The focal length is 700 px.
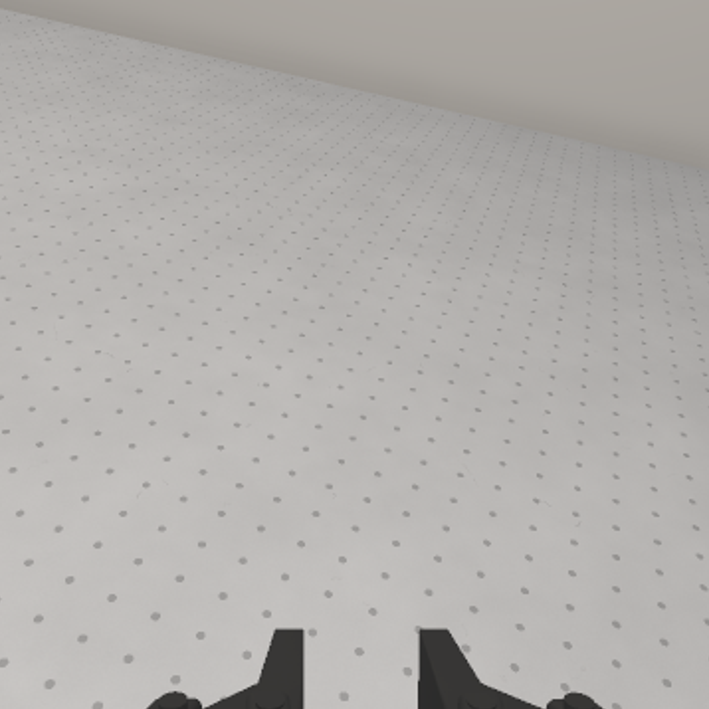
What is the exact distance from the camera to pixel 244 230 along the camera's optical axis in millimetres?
479

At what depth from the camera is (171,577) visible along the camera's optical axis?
0.245m

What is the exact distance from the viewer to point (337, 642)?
23.6 cm

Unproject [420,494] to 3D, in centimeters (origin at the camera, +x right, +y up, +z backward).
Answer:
(2.8, -6.0, -30.1)

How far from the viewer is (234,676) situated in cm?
22.0

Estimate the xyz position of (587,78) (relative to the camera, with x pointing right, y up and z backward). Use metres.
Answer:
(0.241, 0.288, -0.754)

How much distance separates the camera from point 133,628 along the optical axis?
22.6 cm

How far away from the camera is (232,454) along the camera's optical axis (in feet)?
0.985

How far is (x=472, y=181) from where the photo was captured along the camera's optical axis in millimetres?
629

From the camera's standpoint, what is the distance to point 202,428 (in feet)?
1.018

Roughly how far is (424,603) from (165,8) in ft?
2.678

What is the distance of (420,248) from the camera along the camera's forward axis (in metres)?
0.500

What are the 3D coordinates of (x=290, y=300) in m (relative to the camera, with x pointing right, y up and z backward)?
(-0.039, 0.032, -0.414)
